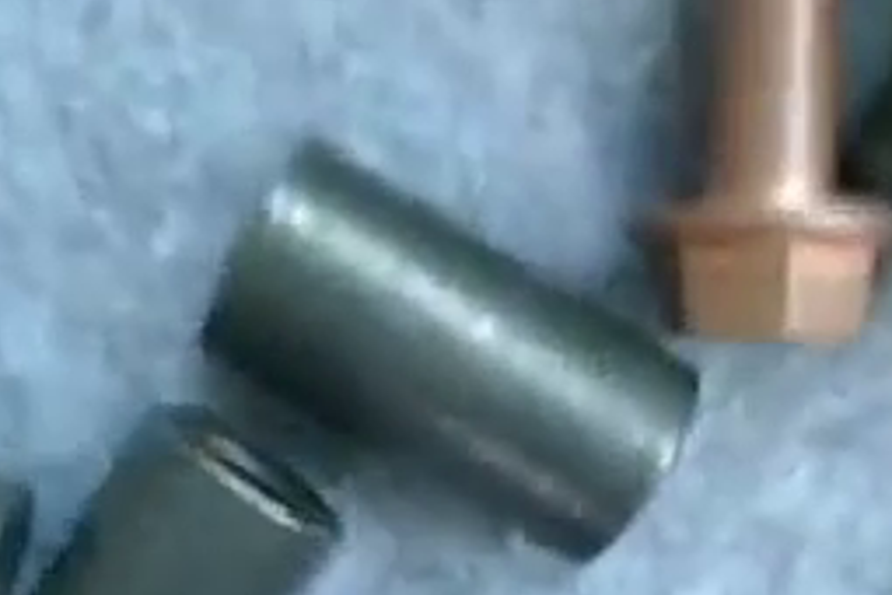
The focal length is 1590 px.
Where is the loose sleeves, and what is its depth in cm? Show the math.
Location: (449, 351)
Edge pixels: (240, 236), (659, 476)
Span in the image = √((659 - 240)² + (476 - 236)²) = 483 px
Physical span ≈ 3.5 cm
Depth = focal length × physical span / span in the image = 1590 × 3.5 / 483 = 11.5 cm
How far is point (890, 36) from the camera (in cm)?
12.6
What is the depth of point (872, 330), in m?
0.128
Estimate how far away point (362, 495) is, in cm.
13.2
